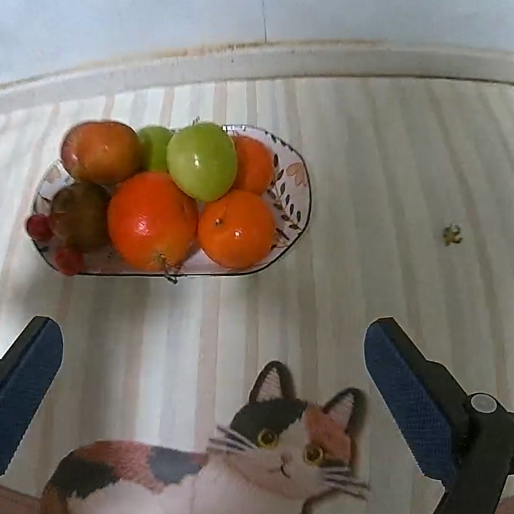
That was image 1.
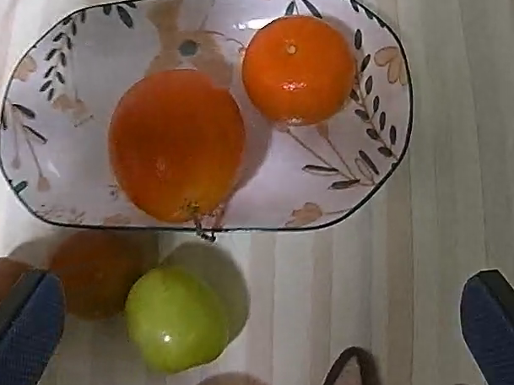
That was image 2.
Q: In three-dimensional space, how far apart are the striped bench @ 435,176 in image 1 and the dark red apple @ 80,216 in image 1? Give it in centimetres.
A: 35.1 cm
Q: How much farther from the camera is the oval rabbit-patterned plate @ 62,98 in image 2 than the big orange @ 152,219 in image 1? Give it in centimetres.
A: 6.7 cm
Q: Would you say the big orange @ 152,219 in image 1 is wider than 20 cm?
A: No
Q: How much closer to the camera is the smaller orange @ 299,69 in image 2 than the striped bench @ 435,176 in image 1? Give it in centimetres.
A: 7.3 cm
